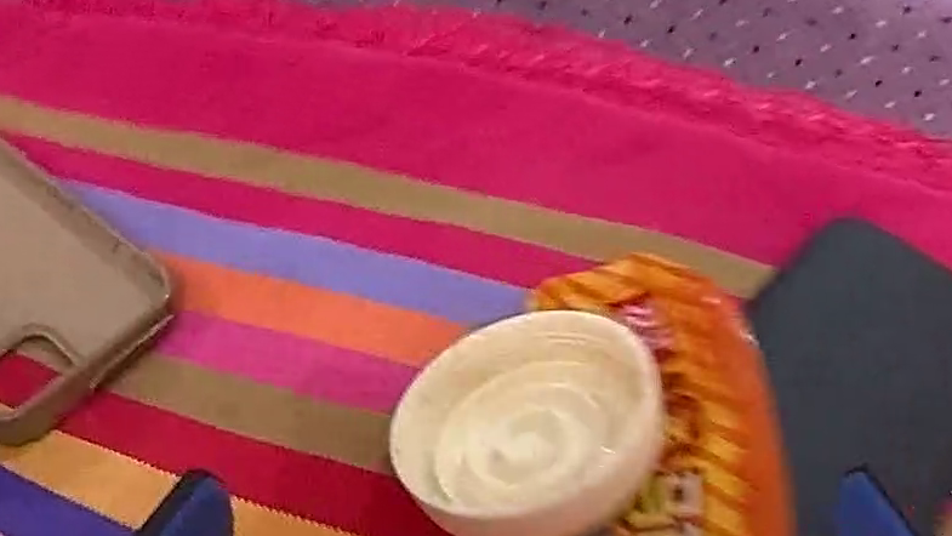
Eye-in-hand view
### Quick one: depth of the black phone seen at (879, 376)?
0.191 metres

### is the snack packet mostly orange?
yes, it's mostly orange

### How far away from the viewer does the thing seen at (526, 429) sit?
0.160 metres

### What's the actual width across the thing seen at (526, 429)?
0.060 metres

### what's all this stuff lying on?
it's lying on a colourful striped cloth with a fringed pink edge.

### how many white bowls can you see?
there is one white bowl.

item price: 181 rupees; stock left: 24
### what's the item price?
181 rupees

